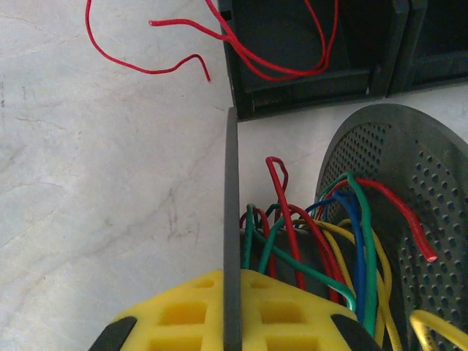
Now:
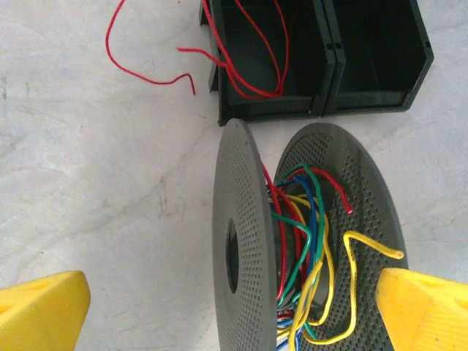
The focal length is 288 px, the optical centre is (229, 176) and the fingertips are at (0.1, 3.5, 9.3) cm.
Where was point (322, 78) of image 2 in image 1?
[387, 37]
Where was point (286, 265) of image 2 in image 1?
out of view
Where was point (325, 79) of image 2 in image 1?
[391, 38]
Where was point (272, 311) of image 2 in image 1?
out of view
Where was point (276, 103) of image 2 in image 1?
[315, 83]
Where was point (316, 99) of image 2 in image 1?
[378, 70]
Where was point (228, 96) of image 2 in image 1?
[242, 80]
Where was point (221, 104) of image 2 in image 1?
[233, 92]
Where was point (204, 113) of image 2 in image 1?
[222, 104]
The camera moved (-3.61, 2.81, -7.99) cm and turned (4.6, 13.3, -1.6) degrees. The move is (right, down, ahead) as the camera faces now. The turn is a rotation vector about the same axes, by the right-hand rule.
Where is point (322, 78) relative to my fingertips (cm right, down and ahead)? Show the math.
Same point in image 1: (387, 37)
Lens distortion: small
With the camera's turn undone = (387, 37) rotated by (-4.6, -13.3, 1.6) degrees = (308, 78)
Shift in x = 308 - 322 = -14 px
Pixels from centre = 308 - 229 = 79 px
Depth = (focal length * move right - pixels from centre * move ahead) / shift = (288 * (-3.61) - 79 * (-7.99)) / (-14) = (-1039.68 - (-631.21)) / (-14) = -408.47 / (-14) = 29.2 cm
Right of the camera = (x - centre x) * depth / focal length = (322 - 229) * 29.2 / 288 = 9.4 cm
Down from the camera = (y - centre y) * depth / focal length = (78 - 176) * 29.2 / 288 = -9.9 cm
From the fingertips = (right, down, depth) - fingertips = (9.4, -9.9, 29.2) - (0.1, 3.5, 9.3) = (9.3, -13.4, 19.9) cm
Between the fingers? no
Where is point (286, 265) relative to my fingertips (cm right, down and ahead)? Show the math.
Same point in image 1: out of view, so can't triangulate
Estimated depth ≈ 18.0 cm
Right of the camera = (x - centre x) * depth / focal length = (286 - 229) * 18.0 / 288 = 3.6 cm
Down from the camera = (y - centre y) * depth / focal length = (265 - 176) * 18.0 / 288 = 5.6 cm
From the fingertips = (right, down, depth) - fingertips = (3.6, 5.6, 18.0) - (0.1, 3.5, 9.3) = (3.5, 2.1, 8.7) cm
Between the fingers? no
